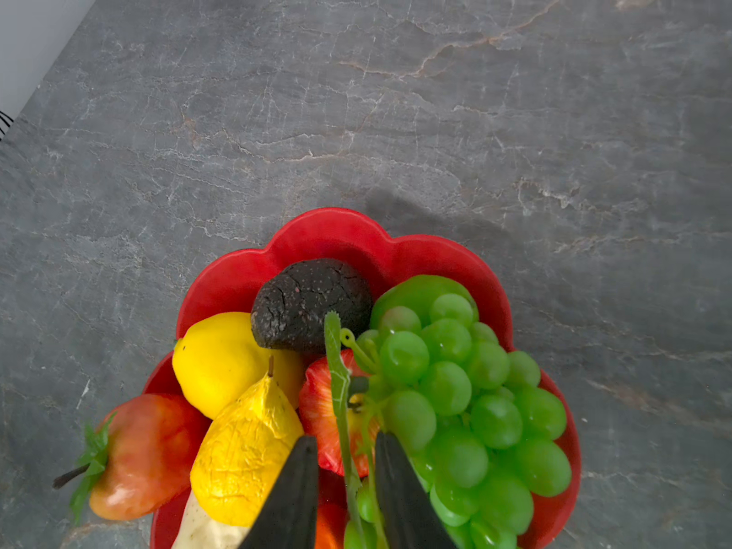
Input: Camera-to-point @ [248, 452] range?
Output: ~5.2 inches
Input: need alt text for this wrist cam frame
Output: A gripper reaches over a red scalloped bowl of colorful, artificial-looking fruit on a grey marbled surface.
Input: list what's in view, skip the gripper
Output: red bowl, green grapes, yellow fruits, dark wrinkled fruit, red and orange fruits, grey surface
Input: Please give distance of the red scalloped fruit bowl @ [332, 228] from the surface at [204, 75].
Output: ~10.3 inches
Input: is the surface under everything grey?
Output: Yes, it's a grey surface with lighter veins and scratch-like marks.
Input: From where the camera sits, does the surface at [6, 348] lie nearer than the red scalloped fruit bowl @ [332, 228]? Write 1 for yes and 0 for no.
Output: 0
